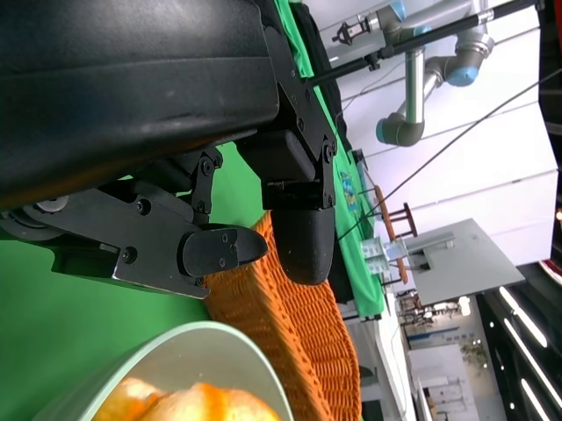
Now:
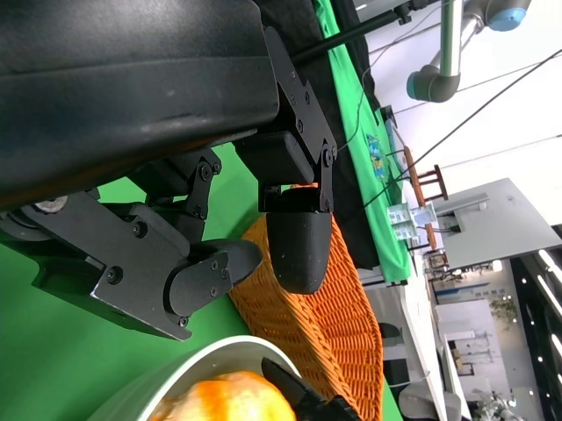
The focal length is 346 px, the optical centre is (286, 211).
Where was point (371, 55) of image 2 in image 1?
[343, 102]
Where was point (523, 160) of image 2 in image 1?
[484, 204]
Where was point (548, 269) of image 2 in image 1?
[513, 312]
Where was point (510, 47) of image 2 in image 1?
[466, 101]
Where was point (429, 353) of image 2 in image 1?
[404, 393]
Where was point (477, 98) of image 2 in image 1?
[440, 145]
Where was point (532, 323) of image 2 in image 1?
[502, 368]
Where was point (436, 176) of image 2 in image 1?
[406, 214]
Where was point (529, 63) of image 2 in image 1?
[483, 116]
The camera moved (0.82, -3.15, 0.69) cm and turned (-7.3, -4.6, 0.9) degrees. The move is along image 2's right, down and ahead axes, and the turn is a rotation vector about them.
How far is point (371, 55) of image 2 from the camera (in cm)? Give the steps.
Match in image 1: (343, 102)
Lens distortion: small
With the camera's turn undone = (343, 102) rotated by (7.3, 4.6, -0.9) degrees = (374, 48)
Disparity in y = 48 - 55 = -7 px, too small to triangulate
Estimated depth ≈ 167.5 cm
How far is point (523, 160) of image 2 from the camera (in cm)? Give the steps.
Match in image 1: (484, 204)
Lens distortion: small
With the camera's turn undone = (484, 204) rotated by (7.3, 4.6, -0.9) degrees = (525, 154)
Disparity in y = 154 - 160 = -6 px, too small to triangulate
Estimated depth ≈ 173.9 cm
